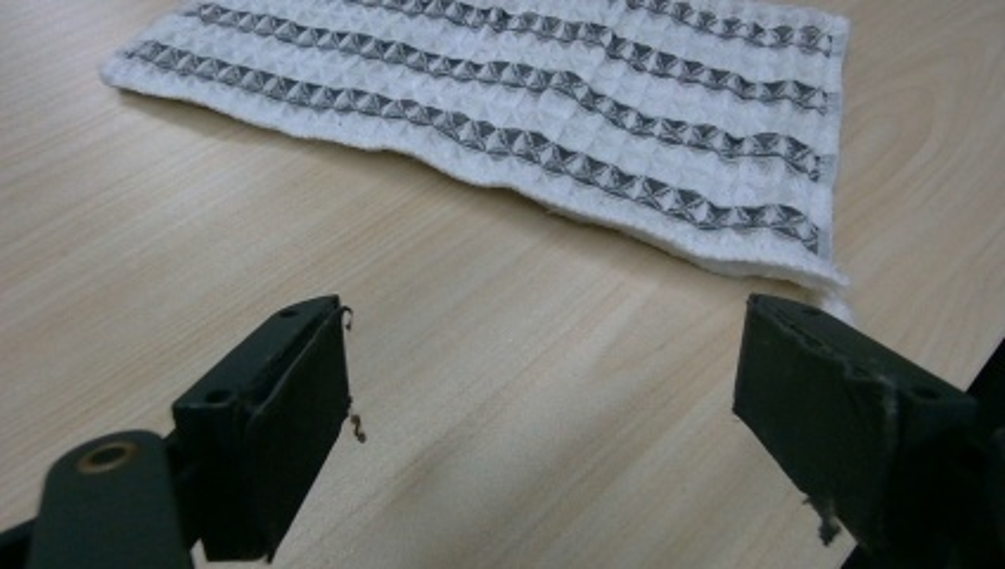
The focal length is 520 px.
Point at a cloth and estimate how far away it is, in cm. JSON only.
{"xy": [641, 110], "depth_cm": 18.3}
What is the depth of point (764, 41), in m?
0.201
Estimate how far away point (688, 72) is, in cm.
19.4
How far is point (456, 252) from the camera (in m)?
0.155
